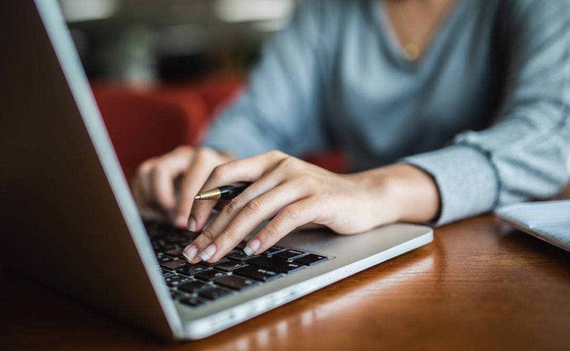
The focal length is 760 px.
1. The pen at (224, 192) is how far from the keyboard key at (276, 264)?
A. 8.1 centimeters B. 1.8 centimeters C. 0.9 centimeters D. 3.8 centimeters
A
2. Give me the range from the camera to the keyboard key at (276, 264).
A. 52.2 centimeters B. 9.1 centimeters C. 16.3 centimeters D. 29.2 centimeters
A
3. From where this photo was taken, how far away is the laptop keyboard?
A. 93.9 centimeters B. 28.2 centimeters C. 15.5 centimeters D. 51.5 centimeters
D
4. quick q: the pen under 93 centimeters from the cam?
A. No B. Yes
B
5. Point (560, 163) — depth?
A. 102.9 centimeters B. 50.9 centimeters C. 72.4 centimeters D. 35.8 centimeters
C
